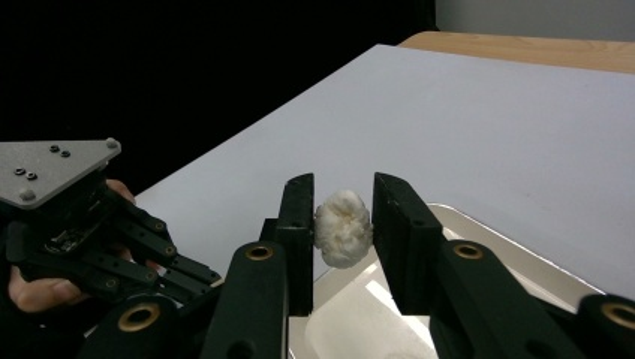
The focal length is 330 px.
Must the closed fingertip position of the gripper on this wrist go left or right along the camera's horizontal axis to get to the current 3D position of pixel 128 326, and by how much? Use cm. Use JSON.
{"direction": "left", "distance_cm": 3.9}

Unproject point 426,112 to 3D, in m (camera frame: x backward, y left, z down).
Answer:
(-0.375, -0.126, -0.076)

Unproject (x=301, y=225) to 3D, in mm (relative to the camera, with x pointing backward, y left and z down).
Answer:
(-77, 4, 11)

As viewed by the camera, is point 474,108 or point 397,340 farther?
point 474,108

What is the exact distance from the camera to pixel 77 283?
0.189 m

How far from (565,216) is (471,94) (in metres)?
0.188

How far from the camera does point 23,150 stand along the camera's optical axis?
168 mm

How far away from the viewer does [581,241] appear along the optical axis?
20.7 cm

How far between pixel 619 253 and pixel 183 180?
1.527 feet

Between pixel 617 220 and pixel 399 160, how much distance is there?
17.1 centimetres

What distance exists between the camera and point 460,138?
1.051 ft

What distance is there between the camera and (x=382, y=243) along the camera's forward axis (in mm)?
90

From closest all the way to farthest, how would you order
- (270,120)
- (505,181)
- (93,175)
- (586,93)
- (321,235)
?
(321,235) < (93,175) < (505,181) < (586,93) < (270,120)

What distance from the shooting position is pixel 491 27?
1011 millimetres

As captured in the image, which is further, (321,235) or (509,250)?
(509,250)

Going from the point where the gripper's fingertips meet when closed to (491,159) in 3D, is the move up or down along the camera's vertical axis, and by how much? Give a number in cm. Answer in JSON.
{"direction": "up", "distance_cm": 2.4}

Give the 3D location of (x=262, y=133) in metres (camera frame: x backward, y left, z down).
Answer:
(-0.487, 0.081, -0.068)

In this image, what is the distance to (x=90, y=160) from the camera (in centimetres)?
17.6

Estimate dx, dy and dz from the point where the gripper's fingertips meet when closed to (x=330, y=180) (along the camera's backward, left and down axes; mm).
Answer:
(-235, -5, -5)

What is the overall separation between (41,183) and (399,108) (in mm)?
351

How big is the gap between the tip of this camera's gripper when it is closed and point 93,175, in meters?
0.153

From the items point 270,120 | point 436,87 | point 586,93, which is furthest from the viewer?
point 270,120

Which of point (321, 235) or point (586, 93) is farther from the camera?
point (586, 93)

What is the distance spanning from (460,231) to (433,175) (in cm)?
7.1

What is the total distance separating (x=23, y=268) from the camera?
18.4cm

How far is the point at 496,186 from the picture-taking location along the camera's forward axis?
26.3cm
